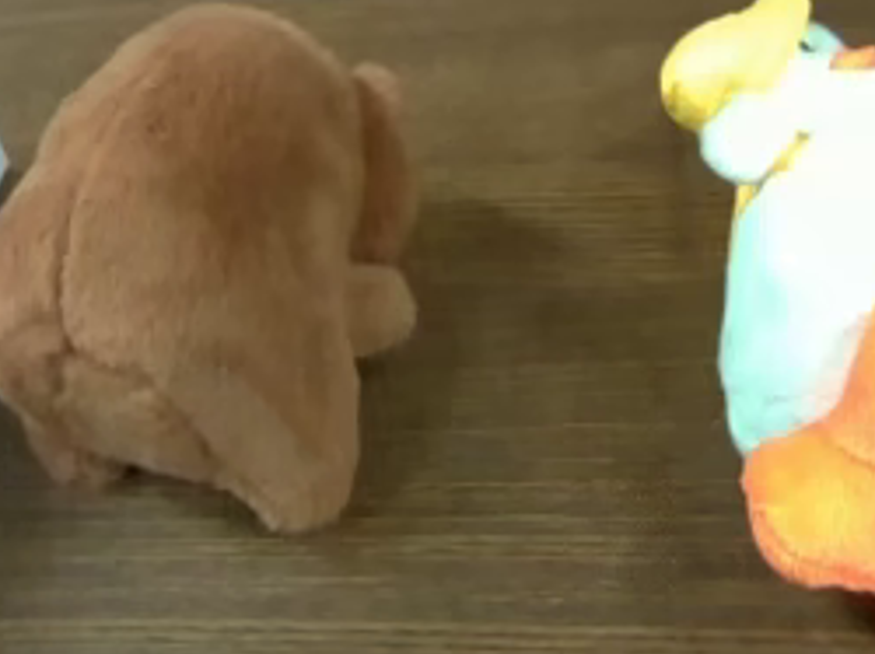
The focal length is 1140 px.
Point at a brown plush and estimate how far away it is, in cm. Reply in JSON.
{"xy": [208, 274], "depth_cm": 21.4}
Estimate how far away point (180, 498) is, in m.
0.262
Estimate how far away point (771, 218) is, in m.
0.213
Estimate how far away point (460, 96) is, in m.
0.346
